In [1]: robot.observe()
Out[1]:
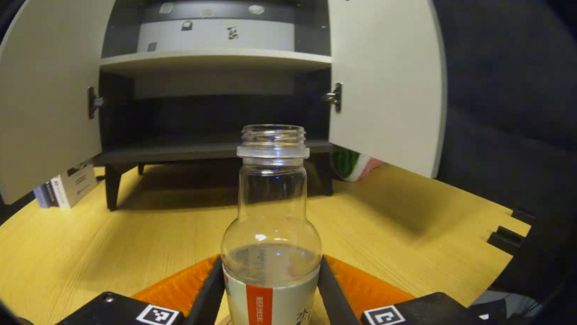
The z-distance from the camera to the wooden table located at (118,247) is 242 mm.
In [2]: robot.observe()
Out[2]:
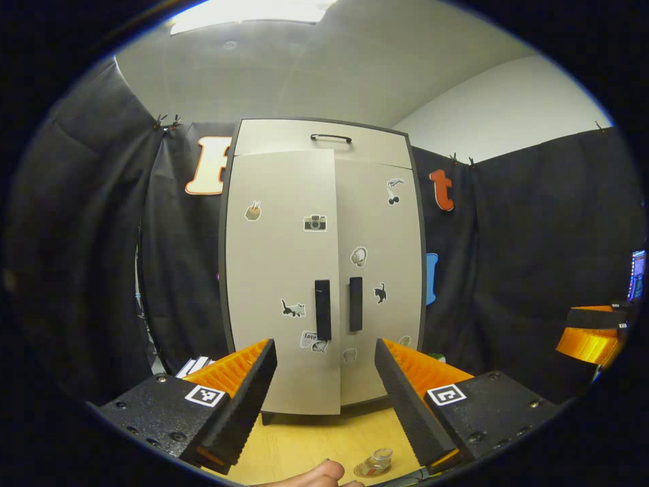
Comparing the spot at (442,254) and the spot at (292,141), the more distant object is the spot at (442,254).
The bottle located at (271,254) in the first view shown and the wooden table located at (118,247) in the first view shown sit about 294 mm from each other.
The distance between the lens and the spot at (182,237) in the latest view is 721 mm.
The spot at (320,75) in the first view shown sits 469 mm from the camera.
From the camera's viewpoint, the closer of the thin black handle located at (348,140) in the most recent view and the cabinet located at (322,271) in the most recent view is the cabinet.
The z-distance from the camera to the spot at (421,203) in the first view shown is 449 mm.
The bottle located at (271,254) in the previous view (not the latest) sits 106 mm from the camera.
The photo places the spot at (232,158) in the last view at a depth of 472 mm.
